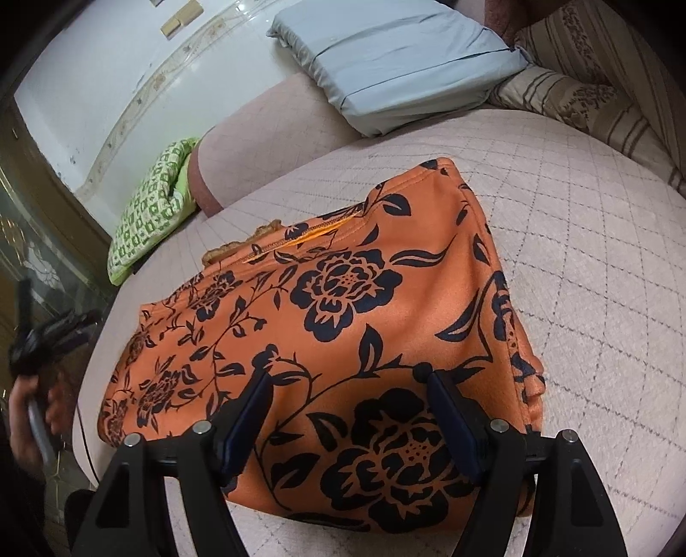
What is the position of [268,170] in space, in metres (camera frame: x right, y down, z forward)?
(-0.184, -0.292, 0.541)

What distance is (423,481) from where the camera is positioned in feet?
0.29

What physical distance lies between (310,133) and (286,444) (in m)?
0.56

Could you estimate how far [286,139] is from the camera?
1.614ft

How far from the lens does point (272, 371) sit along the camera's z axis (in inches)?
6.27

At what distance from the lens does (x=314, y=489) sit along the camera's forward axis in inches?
4.04

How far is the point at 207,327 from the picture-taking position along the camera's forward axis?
0.741 ft

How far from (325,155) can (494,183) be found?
0.40m

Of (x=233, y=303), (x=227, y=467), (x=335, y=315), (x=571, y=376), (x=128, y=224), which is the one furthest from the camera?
(x=128, y=224)

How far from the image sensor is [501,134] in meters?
0.27

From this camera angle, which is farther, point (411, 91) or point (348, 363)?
point (411, 91)

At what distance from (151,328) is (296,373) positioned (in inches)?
10.50

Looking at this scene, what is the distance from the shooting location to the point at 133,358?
26.1cm

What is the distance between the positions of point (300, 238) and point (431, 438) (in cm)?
22.3

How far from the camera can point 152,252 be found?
2.246 feet

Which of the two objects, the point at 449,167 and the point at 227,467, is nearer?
the point at 227,467

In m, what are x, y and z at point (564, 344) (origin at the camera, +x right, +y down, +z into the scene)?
(0.110, 0.024, 0.101)

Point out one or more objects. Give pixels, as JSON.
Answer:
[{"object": "quilted bed", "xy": [579, 274]}, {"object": "light blue pillow", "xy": [395, 56]}, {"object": "striped pillow", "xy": [600, 90]}]
